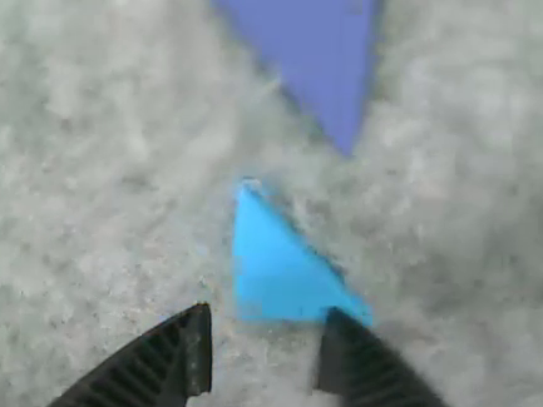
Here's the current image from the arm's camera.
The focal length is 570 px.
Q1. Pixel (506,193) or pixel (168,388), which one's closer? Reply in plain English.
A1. Pixel (168,388) sits closer.

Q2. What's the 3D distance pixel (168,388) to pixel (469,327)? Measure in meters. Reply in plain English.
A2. 0.087 metres or so.

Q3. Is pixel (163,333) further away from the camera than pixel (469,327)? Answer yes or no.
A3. no

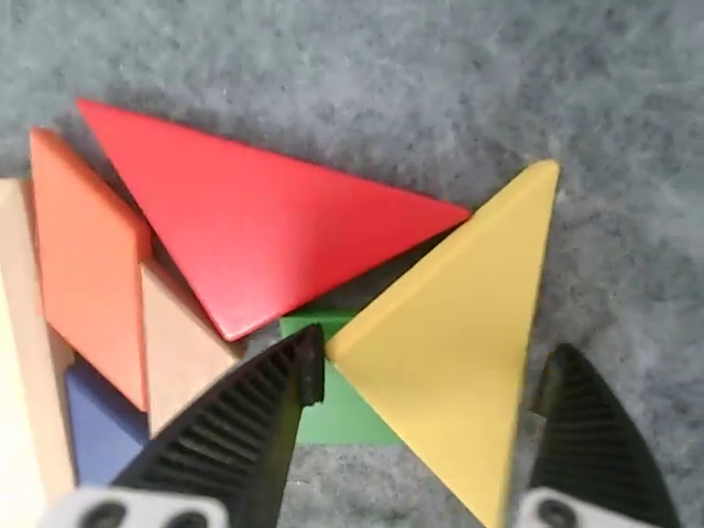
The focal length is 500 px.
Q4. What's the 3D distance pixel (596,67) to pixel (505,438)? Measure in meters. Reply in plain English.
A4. 0.090 metres or so.

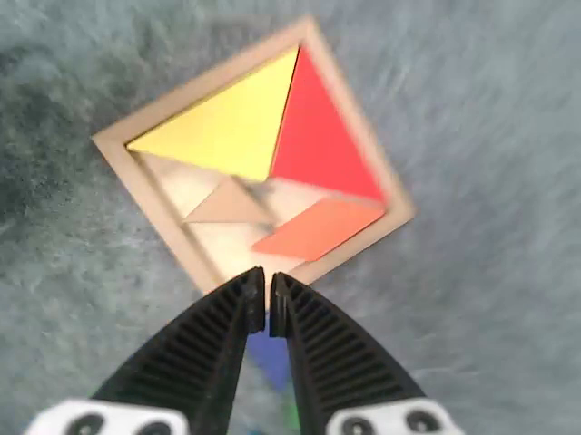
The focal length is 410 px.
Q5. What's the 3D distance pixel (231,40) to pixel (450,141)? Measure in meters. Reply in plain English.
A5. 0.133 metres or so.

